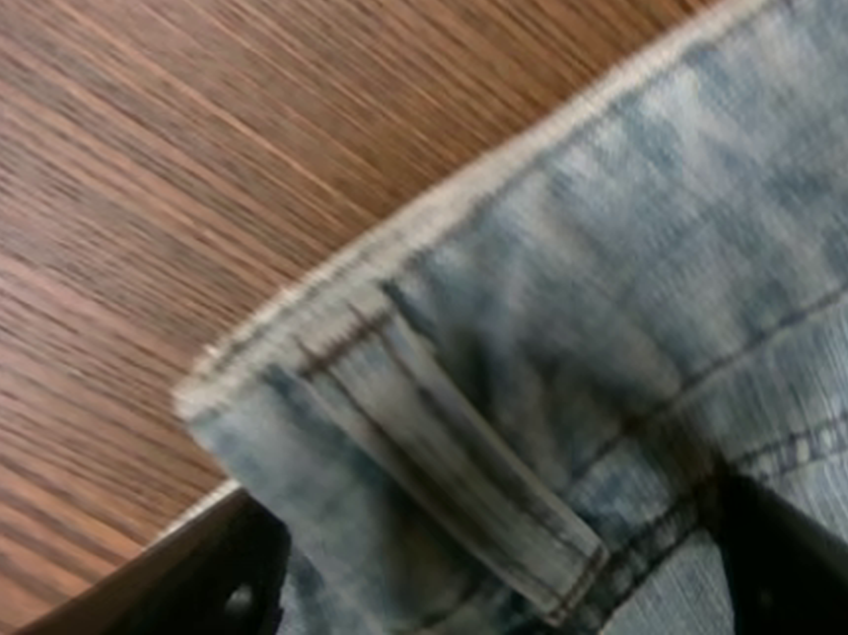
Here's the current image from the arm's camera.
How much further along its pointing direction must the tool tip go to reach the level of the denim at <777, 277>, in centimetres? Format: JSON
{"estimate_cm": 0.6}
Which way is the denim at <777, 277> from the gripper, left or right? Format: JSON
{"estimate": "right"}
